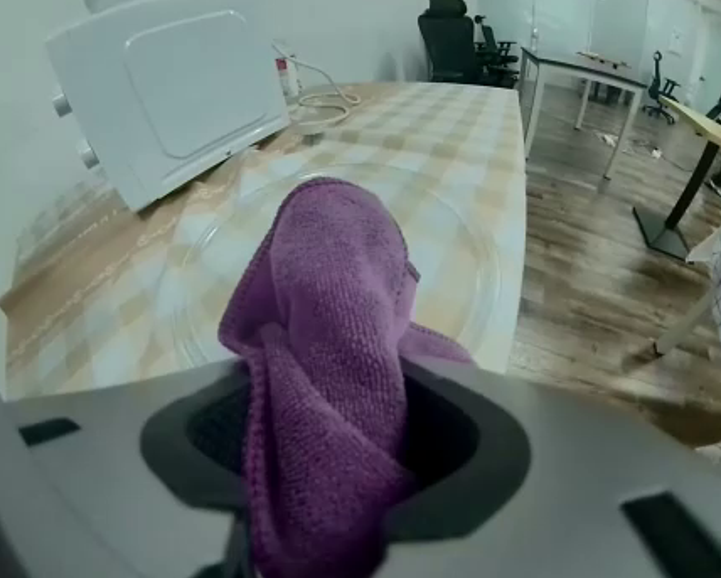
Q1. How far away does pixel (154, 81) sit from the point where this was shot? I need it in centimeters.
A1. The z-distance from the camera to pixel (154, 81) is 17.6 cm.

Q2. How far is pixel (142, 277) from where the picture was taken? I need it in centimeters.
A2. From where the picture was taken, pixel (142, 277) is about 20.3 cm away.

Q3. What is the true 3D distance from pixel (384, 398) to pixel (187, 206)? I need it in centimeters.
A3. A straight line from pixel (384, 398) to pixel (187, 206) would be 30.3 cm long.

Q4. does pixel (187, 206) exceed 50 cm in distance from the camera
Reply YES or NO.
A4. NO.

